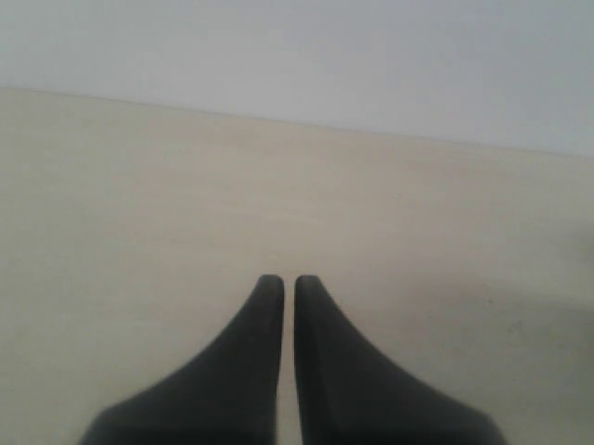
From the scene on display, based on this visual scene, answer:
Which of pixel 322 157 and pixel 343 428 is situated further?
pixel 322 157

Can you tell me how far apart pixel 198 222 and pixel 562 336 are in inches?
13.49

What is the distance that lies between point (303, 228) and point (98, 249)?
0.19m

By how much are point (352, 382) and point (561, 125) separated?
2.437ft

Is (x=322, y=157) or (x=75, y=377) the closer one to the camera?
(x=75, y=377)

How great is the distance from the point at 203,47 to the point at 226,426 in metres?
0.67

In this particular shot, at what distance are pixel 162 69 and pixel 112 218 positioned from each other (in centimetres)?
31.1

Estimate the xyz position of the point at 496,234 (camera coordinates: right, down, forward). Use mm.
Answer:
(218, 35, 499)

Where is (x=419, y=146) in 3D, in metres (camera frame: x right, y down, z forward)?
(0.184, -0.083, 0.681)

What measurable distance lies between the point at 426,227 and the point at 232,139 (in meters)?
0.29

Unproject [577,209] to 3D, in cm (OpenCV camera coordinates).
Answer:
(34.5, 1.0, 56.3)

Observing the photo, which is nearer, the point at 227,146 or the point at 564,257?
the point at 564,257

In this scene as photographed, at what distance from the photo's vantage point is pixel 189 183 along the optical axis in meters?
0.53

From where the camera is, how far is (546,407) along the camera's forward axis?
1.057 feet

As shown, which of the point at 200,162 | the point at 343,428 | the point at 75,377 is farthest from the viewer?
the point at 200,162

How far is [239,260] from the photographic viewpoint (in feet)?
1.38

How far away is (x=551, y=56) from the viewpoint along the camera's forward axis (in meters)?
0.62

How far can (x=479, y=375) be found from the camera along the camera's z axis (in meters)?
0.34

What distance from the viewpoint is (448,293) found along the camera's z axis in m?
0.41

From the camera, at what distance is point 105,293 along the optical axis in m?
0.37

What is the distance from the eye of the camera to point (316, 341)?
79 mm

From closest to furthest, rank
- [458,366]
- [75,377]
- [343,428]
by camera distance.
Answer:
[343,428]
[75,377]
[458,366]

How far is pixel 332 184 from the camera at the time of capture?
0.56 m
